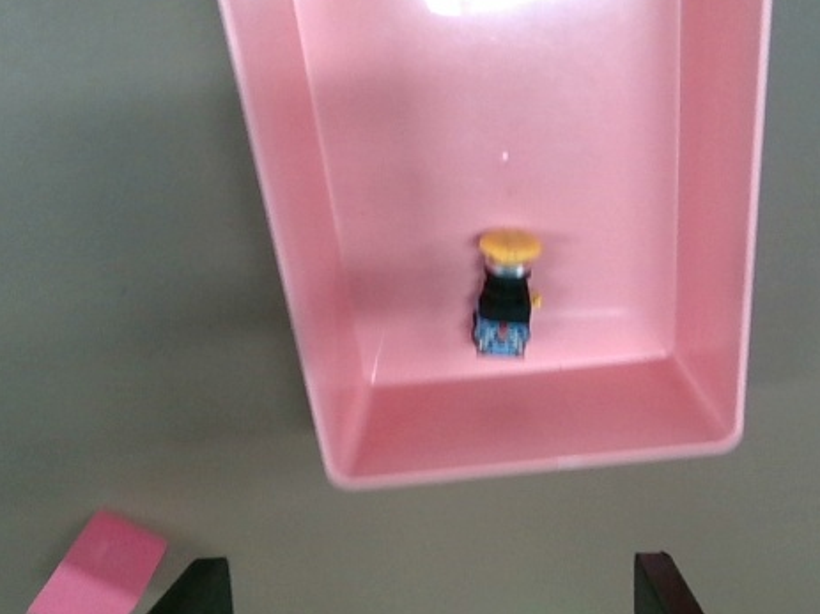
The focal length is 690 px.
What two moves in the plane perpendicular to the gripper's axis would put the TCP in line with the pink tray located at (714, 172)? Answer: 14.3 centimetres right, 11.3 centimetres up
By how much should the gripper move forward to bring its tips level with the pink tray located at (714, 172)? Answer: 22.7 centimetres
